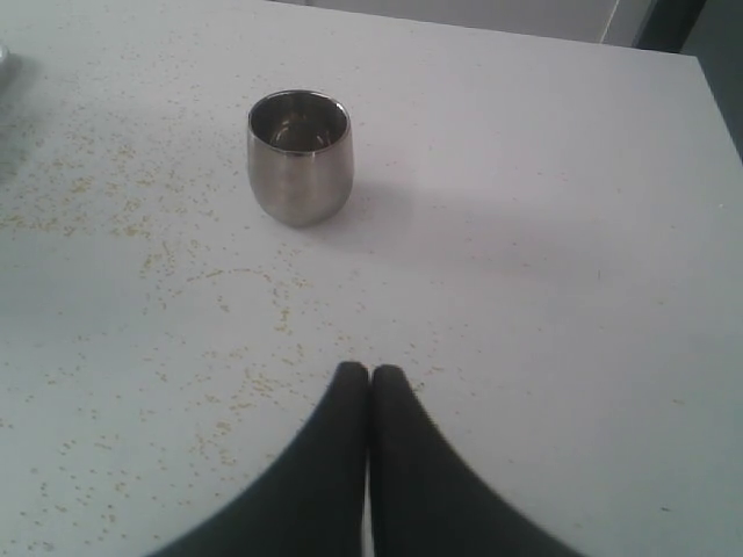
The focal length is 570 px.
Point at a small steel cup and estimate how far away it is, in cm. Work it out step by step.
Location: (287, 161)
Edges: (300, 91), (300, 226)
Size in pixels = 226 - 91 = 135 px
Actual size ≈ 9.3 cm
Distance from the camera = focal length * actual size / size in pixels = 570 * 9.3 / 135 = 39.3 cm
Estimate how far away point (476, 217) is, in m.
0.430
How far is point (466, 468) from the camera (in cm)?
7.8
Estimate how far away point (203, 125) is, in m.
0.480
